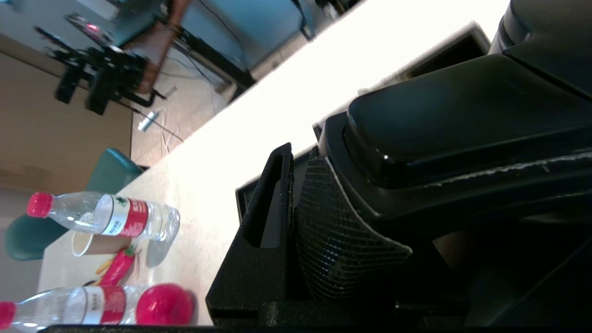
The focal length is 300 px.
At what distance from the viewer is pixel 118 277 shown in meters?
0.58

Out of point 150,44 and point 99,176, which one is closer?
point 150,44

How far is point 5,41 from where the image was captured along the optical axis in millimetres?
2339

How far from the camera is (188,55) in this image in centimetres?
134.3

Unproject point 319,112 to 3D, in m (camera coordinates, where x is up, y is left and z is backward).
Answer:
(0.085, -0.033, -0.443)

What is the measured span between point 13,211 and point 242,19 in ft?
6.05

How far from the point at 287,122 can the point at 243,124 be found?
0.327ft

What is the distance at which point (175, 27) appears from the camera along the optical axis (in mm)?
945

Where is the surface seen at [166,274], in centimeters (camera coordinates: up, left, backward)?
(-18.6, 23.6, -53.8)

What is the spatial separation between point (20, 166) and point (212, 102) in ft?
4.44

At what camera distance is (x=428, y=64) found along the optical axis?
0.859ft

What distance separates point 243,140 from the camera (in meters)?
0.52

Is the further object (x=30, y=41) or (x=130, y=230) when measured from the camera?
(x=30, y=41)

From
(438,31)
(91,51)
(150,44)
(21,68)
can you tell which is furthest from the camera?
(21,68)

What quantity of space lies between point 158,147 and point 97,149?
53.3 cm

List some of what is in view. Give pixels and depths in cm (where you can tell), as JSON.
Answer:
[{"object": "tan paper cup", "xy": [92, 243], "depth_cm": 54.3}, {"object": "teal chair", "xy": [109, 173], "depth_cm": 138.6}, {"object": "pale counter", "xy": [259, 120], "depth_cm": 51.1}, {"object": "kettle", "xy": [462, 134]}, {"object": "red packet", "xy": [115, 268], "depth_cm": 58.1}]

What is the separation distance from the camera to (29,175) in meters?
2.02

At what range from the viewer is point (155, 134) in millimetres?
2526
